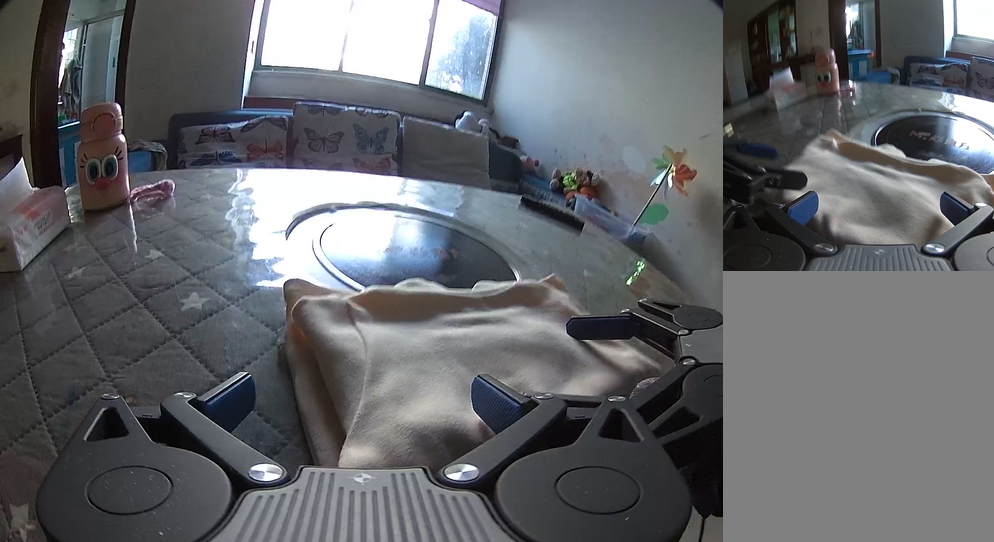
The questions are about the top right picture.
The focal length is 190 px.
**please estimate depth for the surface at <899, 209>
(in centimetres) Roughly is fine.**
Close to 13 cm.

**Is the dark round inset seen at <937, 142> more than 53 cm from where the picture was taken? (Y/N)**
N

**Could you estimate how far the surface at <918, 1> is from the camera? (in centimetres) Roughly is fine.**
163 cm.

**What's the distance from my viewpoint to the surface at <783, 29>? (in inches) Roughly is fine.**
I'd estimate 123 in.

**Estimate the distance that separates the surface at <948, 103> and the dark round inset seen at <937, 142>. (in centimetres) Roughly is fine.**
20 cm or so.

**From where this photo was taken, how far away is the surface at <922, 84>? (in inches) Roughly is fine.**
It's about 64 in away.

